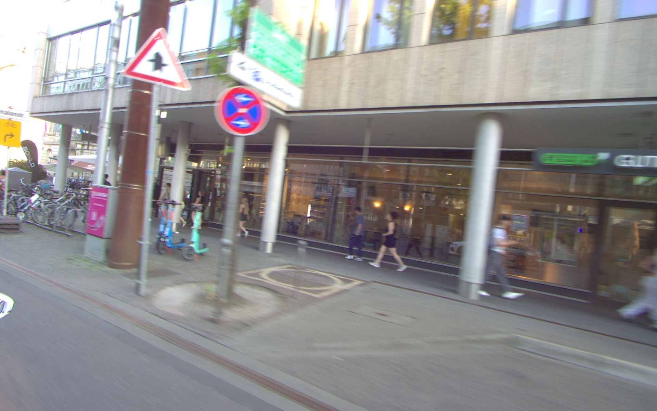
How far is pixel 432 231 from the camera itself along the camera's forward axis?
15510mm

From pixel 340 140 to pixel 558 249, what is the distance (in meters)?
7.20

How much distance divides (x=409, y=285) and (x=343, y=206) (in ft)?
20.7

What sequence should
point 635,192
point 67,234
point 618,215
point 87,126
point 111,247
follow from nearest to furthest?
point 111,247 → point 67,234 → point 635,192 → point 618,215 → point 87,126

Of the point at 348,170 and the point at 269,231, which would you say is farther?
the point at 348,170

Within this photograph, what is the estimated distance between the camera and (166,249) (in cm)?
801

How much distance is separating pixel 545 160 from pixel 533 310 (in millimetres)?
2894

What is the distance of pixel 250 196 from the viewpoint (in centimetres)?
2245

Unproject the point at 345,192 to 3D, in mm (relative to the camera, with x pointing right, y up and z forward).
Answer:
(618, 852, 13532)

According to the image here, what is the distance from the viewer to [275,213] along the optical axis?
984cm

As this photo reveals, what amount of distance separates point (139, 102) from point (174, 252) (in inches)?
145

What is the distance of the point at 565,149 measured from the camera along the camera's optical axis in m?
6.53

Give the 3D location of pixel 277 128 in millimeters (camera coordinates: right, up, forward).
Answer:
(-1527, 2395, 9813)

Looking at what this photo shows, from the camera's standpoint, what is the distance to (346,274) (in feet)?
26.5

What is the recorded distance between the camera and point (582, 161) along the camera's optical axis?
6.36 meters

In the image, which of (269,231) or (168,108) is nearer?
(269,231)

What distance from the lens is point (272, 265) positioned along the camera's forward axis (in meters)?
8.29

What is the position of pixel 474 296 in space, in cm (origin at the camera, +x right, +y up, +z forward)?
(302, -164, 706)

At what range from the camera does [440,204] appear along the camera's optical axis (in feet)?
50.6

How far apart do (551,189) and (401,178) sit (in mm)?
7542

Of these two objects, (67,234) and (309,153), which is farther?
(309,153)

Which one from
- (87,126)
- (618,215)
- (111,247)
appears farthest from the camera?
(87,126)

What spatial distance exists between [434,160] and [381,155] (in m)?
1.86
